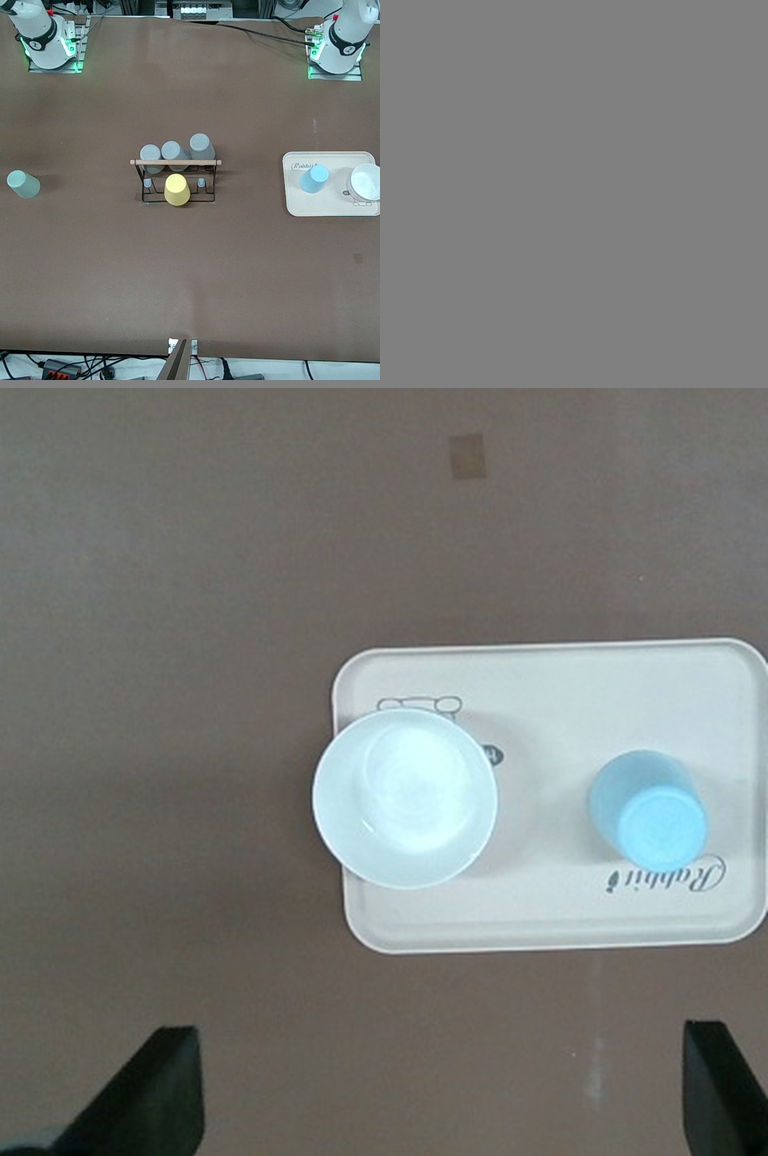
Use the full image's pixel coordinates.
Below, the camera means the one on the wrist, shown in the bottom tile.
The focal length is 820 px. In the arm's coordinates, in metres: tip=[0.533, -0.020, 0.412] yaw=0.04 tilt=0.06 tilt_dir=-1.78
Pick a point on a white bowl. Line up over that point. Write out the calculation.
White bowl: pixel (406, 798)
Going straight down, the gripper lands at: (491, 732)
Error right in the image ≈ -0.061 m
Error up in the image ≈ -0.042 m
Image right, in the arm's axes = (cos(yaw), sin(yaw)) = (cos(0.04), sin(0.04)) = (0.999, 0.040)
Image up, in the arm's axes = (-sin(yaw), cos(yaw)) = (-0.040, 0.999)
Move = error right × image right + error up × image up = -0.061 × (0.999, 0.040) + (-0.042) × (-0.040, 0.999) = (-0.059, -0.044) m
Goal = tip + move = (0.533, -0.020) + (-0.059, -0.044) = (0.474, -0.064) m
Length of the move = √((-0.059)² + (-0.044)²) = 0.074 m
Lined up already (within 0.02 m)? 0.074 ≥ 0.02, so no
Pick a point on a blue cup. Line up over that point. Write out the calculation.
Blue cup: pixel (651, 808)
Going straight down, the gripper lands at: (491, 732)
Error right in the image ≈ 0.099 m
Error up in the image ≈ -0.036 m
Image right, in the arm's axes = (cos(yaw), sin(yaw)) = (cos(0.04), sin(0.04)) = (0.999, 0.040)
Image up, in the arm's axes = (-sin(yaw), cos(yaw)) = (-0.040, 0.999)
Move = error right × image right + error up × image up = 0.099 × (0.999, 0.040) + (-0.036) × (-0.040, 0.999) = (0.100, -0.032) m
Goal = tip + move = (0.533, -0.020) + (0.100, -0.032) = (0.633, -0.052) m
Length of the move = √(0.100² + (-0.032)²) = 0.105 m
Lined up already (within 0.02 m)? 0.105 ≥ 0.02, so no
